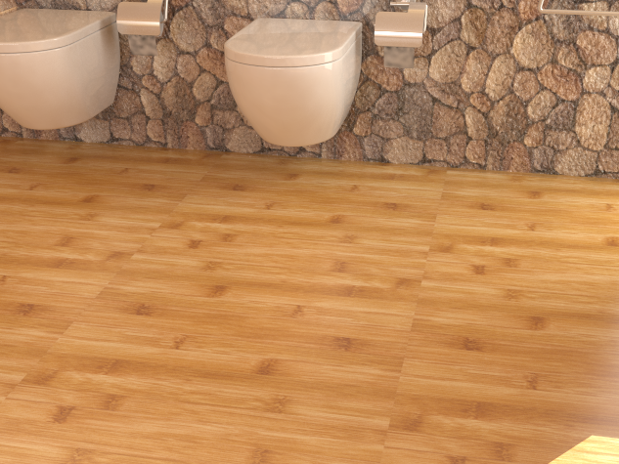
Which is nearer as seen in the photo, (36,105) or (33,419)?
(33,419)

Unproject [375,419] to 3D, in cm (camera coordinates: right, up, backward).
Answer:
(14, -39, -181)

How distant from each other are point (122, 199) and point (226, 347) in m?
0.99

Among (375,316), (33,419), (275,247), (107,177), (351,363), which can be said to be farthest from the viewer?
(107,177)

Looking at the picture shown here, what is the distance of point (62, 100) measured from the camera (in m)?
2.88

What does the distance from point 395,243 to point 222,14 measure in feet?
3.51

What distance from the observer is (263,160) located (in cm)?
320

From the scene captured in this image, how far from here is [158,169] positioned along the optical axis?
3.13m

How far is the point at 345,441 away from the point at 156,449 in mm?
379

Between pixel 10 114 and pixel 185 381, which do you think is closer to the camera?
pixel 185 381

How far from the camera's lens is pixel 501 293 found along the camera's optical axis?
2.28 metres

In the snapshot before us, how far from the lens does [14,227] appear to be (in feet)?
8.86

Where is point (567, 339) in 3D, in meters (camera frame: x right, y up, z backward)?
(0.62, -0.26, -2.07)

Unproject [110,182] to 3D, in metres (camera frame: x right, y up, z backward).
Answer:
(-0.69, 0.17, -3.02)

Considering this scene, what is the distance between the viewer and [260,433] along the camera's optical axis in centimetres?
177

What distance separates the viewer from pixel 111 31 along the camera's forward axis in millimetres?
3084

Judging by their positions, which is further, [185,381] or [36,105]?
[36,105]

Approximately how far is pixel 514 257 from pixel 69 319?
4.04ft

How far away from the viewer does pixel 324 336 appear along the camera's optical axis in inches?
82.8

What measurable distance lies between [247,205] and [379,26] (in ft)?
2.33

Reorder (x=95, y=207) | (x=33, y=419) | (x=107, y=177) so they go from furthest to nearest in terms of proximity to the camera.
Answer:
(x=107, y=177) > (x=95, y=207) > (x=33, y=419)

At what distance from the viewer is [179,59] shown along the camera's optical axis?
10.3 feet

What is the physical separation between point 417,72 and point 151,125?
102 cm
